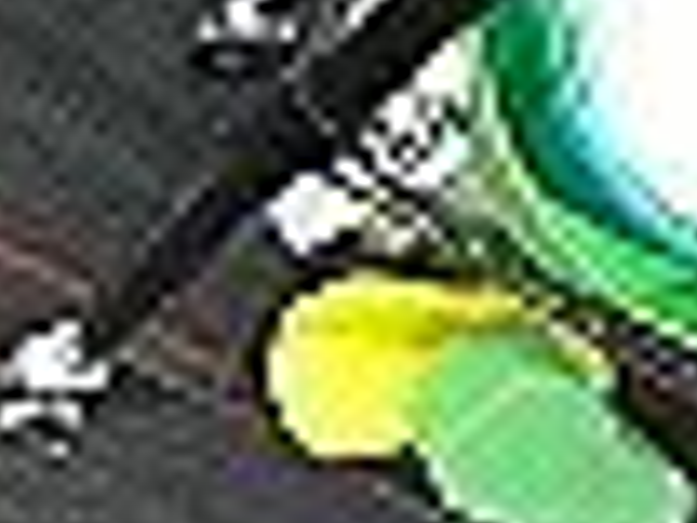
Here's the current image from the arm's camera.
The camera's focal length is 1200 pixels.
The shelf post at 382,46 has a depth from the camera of 37 centimetres.
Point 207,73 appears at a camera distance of 102 centimetres.
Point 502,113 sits 43 centimetres from the camera.
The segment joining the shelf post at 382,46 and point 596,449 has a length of 43 centimetres.
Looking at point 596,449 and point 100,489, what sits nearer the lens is point 596,449.
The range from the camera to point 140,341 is 96 centimetres.
